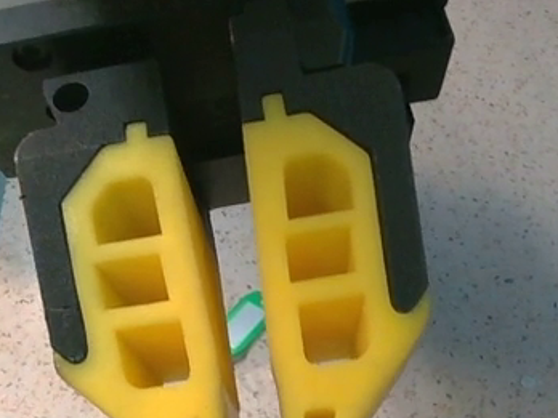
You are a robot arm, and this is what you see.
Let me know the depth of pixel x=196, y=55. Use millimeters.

about 116 mm

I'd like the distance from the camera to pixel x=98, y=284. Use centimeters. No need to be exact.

about 10 cm

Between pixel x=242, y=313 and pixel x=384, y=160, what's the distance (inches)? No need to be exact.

about 10 in

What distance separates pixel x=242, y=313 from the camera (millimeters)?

about 338 mm

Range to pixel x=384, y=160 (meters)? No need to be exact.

about 0.10 m

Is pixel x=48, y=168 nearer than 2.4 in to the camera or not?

no

